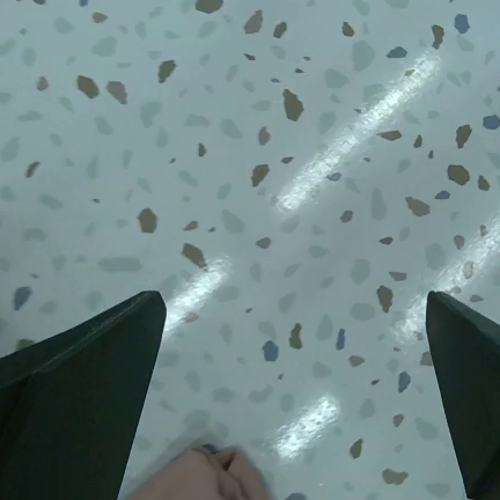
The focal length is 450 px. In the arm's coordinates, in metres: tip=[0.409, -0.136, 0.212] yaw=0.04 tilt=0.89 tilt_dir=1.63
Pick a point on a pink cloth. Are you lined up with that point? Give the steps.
Pink cloth: pixel (200, 476)
Going straight down, the gripper lands at: (307, 270)
Error right in the image ≈ -0.072 m
Error up in the image ≈ -0.140 m
Image right, in the arm's axes = (cos(yaw), sin(yaw)) = (cos(0.04), sin(0.04)) = (0.999, 0.040)
Image up, in the arm's axes = (-sin(yaw), cos(yaw)) = (-0.040, 0.999)
Move = error right × image right + error up × image up = -0.072 × (0.999, 0.040) + (-0.140) × (-0.040, 0.999) = (-0.066, -0.143) m
Target = tip + move = (0.409, -0.136) + (-0.066, -0.143) = (0.343, -0.279) m
Distance to move = √((-0.066)² + (-0.143)²) = 0.157 m
Lined up (within 0.02 m)? 0.157 ≥ 0.02, so no
